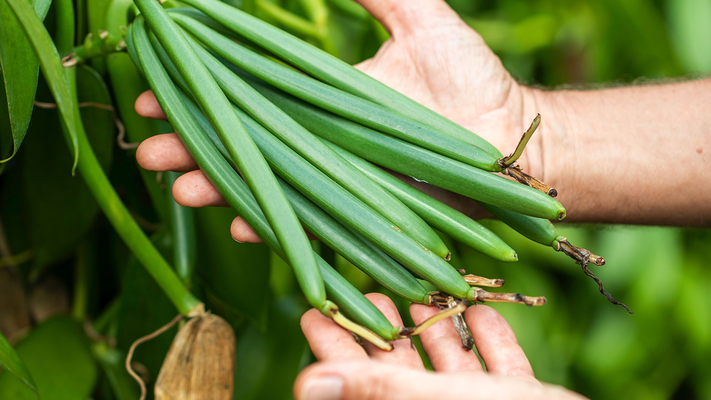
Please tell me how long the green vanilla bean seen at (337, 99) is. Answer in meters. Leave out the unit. 0.15
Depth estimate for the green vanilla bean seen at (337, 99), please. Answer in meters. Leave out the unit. 0.26
